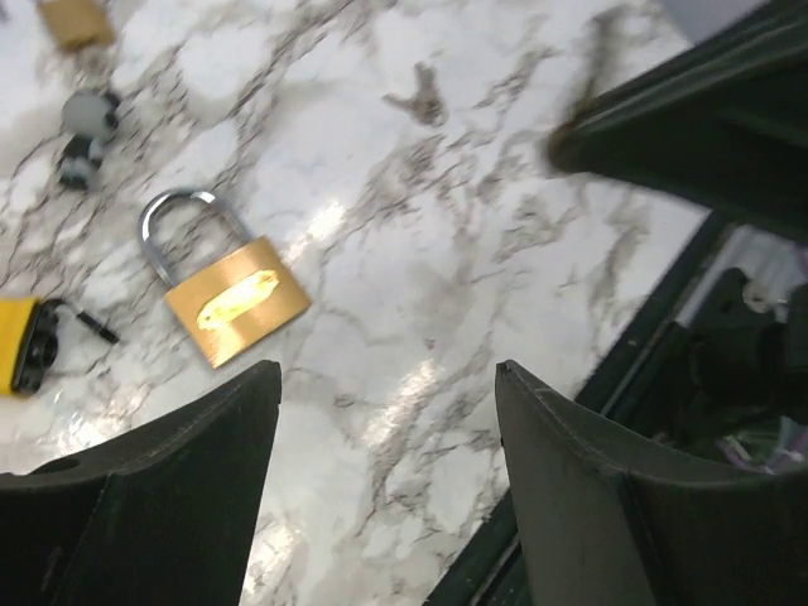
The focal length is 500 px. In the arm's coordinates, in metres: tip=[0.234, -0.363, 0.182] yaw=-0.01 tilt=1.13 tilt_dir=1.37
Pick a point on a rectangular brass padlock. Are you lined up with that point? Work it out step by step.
Rectangular brass padlock: pixel (77, 24)
Going straight down, the gripper lands at: (300, 396)
Gap right in the image ≈ -0.137 m
Gap up in the image ≈ 0.204 m
Image right, in the arm's axes = (cos(yaw), sin(yaw)) = (cos(-0.01), sin(-0.01)) = (1.000, -0.010)
Image up, in the arm's axes = (-sin(yaw), cos(yaw)) = (0.010, 1.000)
Move = gap right × image right + gap up × image up = -0.137 × (1.000, -0.010) + 0.204 × (0.010, 1.000) = (-0.135, 0.205) m
Goal = tip + move = (0.234, -0.363) + (-0.135, 0.205) = (0.099, -0.158) m
Length of the move = √((-0.135)² + 0.205²) = 0.245 m
Lined up (within 0.02 m)? 0.245 ≥ 0.02, so no
